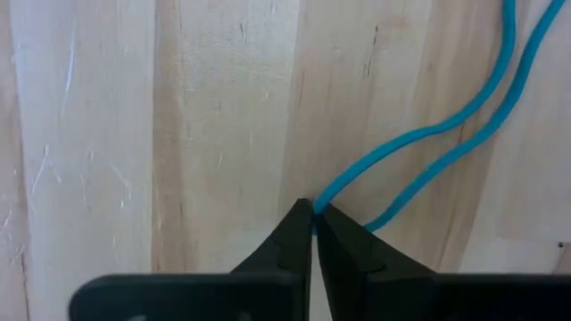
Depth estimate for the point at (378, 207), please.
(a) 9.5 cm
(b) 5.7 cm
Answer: a
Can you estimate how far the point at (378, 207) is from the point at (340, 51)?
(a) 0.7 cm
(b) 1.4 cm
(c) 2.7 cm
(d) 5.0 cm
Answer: d
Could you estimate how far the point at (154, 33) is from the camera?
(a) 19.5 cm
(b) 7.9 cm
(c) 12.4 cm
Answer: b
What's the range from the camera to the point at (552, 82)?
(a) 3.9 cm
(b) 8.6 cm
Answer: b
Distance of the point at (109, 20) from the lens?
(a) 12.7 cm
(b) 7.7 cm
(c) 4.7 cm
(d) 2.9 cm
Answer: b
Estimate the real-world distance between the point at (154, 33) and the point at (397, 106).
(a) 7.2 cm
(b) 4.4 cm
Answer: a
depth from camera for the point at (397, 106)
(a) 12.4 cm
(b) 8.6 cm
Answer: b
